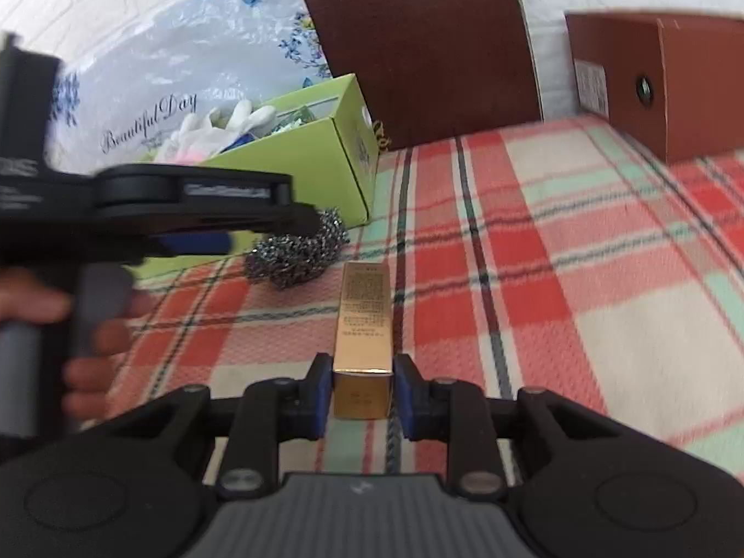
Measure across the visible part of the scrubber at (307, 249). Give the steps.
True size ≈ 7.6 cm
Edge pixels: (248, 278), (347, 230)
Size in pixels = √((347 − 248)² + (278 − 230)²) = 110 px
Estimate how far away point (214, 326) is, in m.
0.263
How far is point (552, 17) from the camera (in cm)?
33.7
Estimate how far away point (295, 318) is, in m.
0.247
